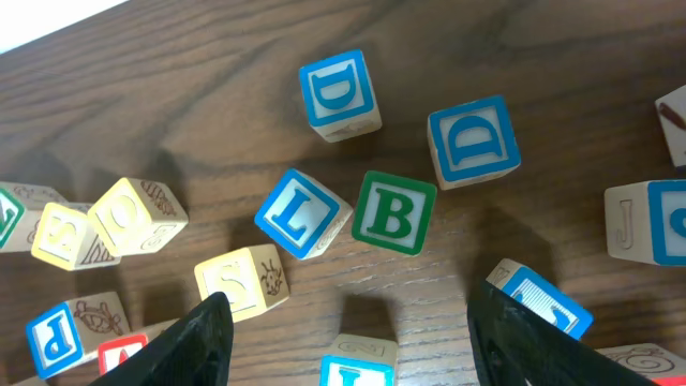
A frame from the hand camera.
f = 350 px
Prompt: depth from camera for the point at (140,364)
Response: 6.1 cm

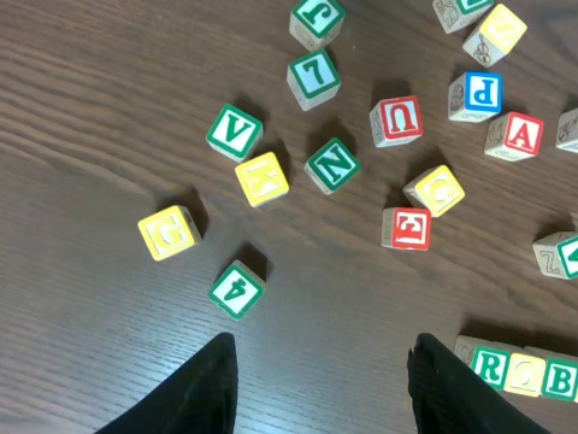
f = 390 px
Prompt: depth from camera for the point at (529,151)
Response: 28.8 cm

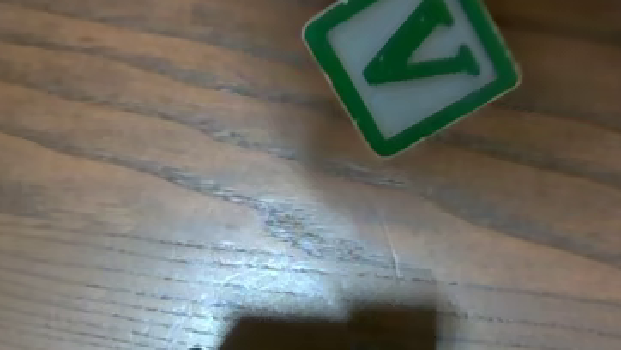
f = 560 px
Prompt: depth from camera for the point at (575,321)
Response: 14.0 cm

